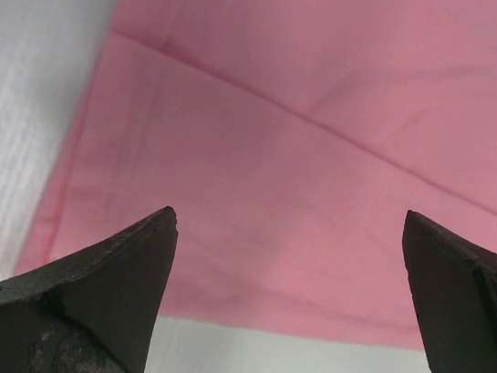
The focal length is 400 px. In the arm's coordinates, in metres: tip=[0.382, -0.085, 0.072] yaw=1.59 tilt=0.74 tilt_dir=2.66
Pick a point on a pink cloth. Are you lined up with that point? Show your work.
Pink cloth: at (334, 88)
Where the gripper would land if lowered vertically: (240, 177)
Error right in the image ≈ 0.053 m
Error up in the image ≈ 0.045 m
Image right, in the arm's axes = (cos(yaw), sin(yaw)) = (cos(1.59), sin(1.59)) = (-0.019, 1.000)
Image up, in the arm's axes = (-sin(yaw), cos(yaw)) = (-1.000, -0.019)
Move = error right × image right + error up × image up = 0.053 × (-0.019, 1.000) + 0.045 × (-1.000, -0.019) = (-0.046, 0.052) m
New position = tip + move = (0.382, -0.085) + (-0.046, 0.052) = (0.336, -0.033) m
Distance to move = √((-0.046)² + 0.052²) = 0.069 m
Lined up (within 0.02 m)? 0.069 ≥ 0.02, so no
